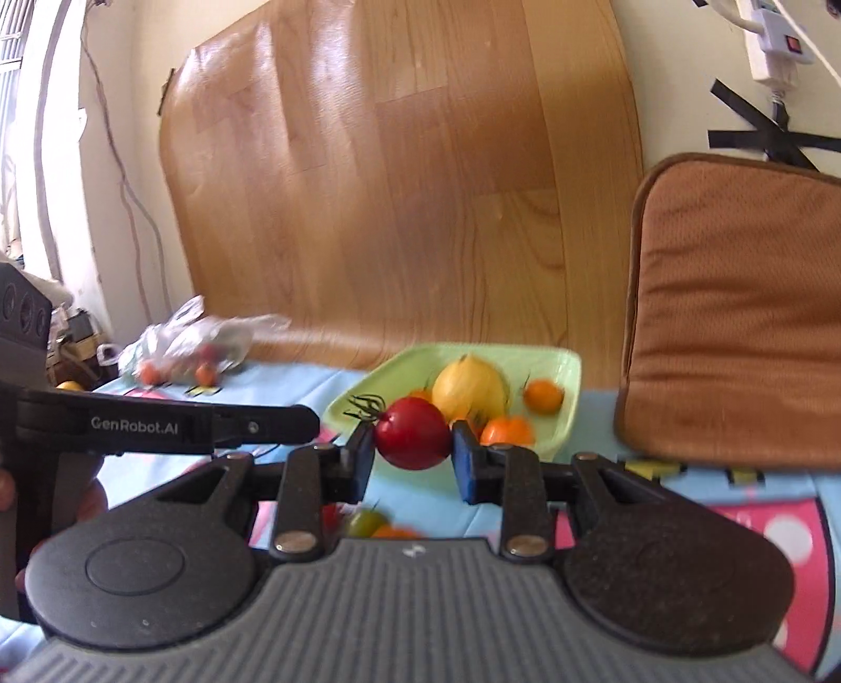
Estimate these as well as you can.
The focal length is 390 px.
Is the width of the yellow fruit @ (471, 385) above 2 inches?
=> Yes
Range to the yellow fruit @ (471, 385)?
=> 11.7 inches
i wonder if the red tomato @ (413, 437) is wider than 2 inches
=> No
How far does the camera sit from the red tomato @ (413, 437)?
=> 5.3 inches
Please compute the straight-line distance between the wooden board @ (383, 174) and the yellow fruit @ (471, 385).
=> 10.1 inches
